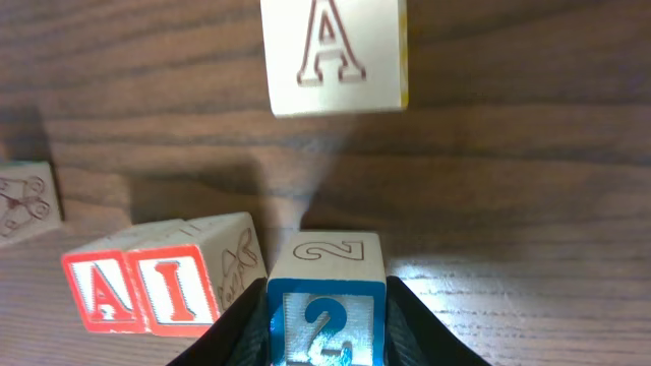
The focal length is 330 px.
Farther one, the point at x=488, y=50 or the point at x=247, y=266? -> point at x=247, y=266
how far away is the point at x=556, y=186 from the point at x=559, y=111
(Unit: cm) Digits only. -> 2.0
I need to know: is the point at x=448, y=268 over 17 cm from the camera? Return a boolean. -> false
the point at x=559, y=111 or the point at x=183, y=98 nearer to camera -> point at x=559, y=111
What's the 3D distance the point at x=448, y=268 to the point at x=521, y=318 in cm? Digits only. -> 2.6
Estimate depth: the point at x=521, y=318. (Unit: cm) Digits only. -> 10.0
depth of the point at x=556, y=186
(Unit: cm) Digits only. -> 8.9
